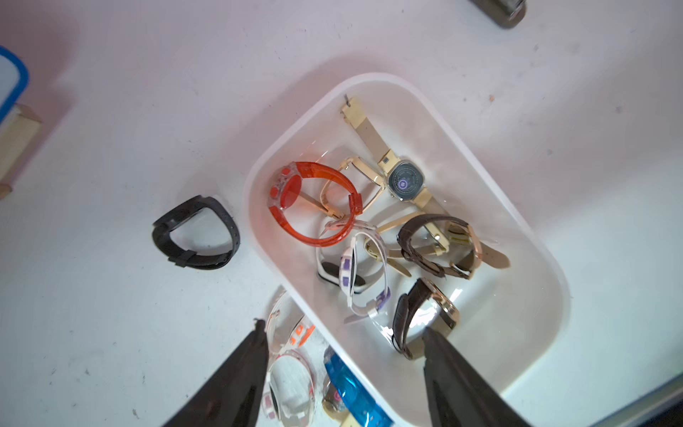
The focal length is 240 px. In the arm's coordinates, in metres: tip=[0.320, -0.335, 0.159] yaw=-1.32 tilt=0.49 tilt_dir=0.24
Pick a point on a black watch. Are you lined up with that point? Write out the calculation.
Black watch: at (195, 231)
Going straight down, the gripper lands at: (341, 277)
Gap right in the image ≈ -0.148 m
Gap up in the image ≈ 0.036 m
Image right, in the arm's axes = (cos(yaw), sin(yaw)) = (cos(-1.32), sin(-1.32)) = (0.248, -0.969)
Image up, in the arm's axes = (-sin(yaw), cos(yaw)) = (0.969, 0.248)
Move = gap right × image right + gap up × image up = -0.148 × (0.248, -0.969) + 0.036 × (0.969, 0.248) = (-0.002, 0.152) m
Target = tip + move = (0.320, -0.335) + (-0.002, 0.152) = (0.318, -0.183) m
Length of the move = √((-0.002)² + 0.152²) = 0.152 m
Lined up (within 0.02 m)? 0.152 ≥ 0.02, so no
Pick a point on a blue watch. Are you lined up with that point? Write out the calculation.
Blue watch: at (355, 388)
Going straight down, the gripper lands at: (341, 277)
Gap right in the image ≈ 0.011 m
Gap up in the image ≈ -0.082 m
Image right, in the arm's axes = (cos(yaw), sin(yaw)) = (cos(-1.32), sin(-1.32)) = (0.248, -0.969)
Image up, in the arm's axes = (-sin(yaw), cos(yaw)) = (0.969, 0.248)
Move = gap right × image right + gap up × image up = 0.011 × (0.248, -0.969) + (-0.082) × (0.969, 0.248) = (-0.077, -0.031) m
Target = tip + move = (0.320, -0.335) + (-0.077, -0.031) = (0.243, -0.366) m
Length of the move = √((-0.077)² + (-0.031)²) = 0.083 m
Lined up (within 0.02 m)? 0.083 ≥ 0.02, so no
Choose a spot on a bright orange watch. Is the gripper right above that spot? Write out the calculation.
Bright orange watch: at (314, 203)
Going straight down, the gripper lands at: (341, 277)
Gap right in the image ≈ -0.025 m
Gap up in the image ≈ 0.060 m
Image right, in the arm's axes = (cos(yaw), sin(yaw)) = (cos(-1.32), sin(-1.32)) = (0.248, -0.969)
Image up, in the arm's axes = (-sin(yaw), cos(yaw)) = (0.969, 0.248)
Move = gap right × image right + gap up × image up = -0.025 × (0.248, -0.969) + 0.060 × (0.969, 0.248) = (0.052, 0.039) m
Target = tip + move = (0.320, -0.335) + (0.052, 0.039) = (0.372, -0.296) m
Length of the move = √(0.052² + 0.039²) = 0.065 m
Lined up (within 0.02 m)? 0.065 ≥ 0.02, so no
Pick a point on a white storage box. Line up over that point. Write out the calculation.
White storage box: at (498, 325)
Going straight down, the gripper lands at: (341, 277)
Gap right in the image ≈ 0.148 m
Gap up in the image ≈ -0.050 m
Image right, in the arm's axes = (cos(yaw), sin(yaw)) = (cos(-1.32), sin(-1.32)) = (0.248, -0.969)
Image up, in the arm's axes = (-sin(yaw), cos(yaw)) = (0.969, 0.248)
Move = gap right × image right + gap up × image up = 0.148 × (0.248, -0.969) + (-0.050) × (0.969, 0.248) = (-0.012, -0.156) m
Target = tip + move = (0.320, -0.335) + (-0.012, -0.156) = (0.308, -0.491) m
Length of the move = √((-0.012)² + (-0.156)²) = 0.156 m
Already lined up (within 0.02 m)? 0.156 ≥ 0.02, so no
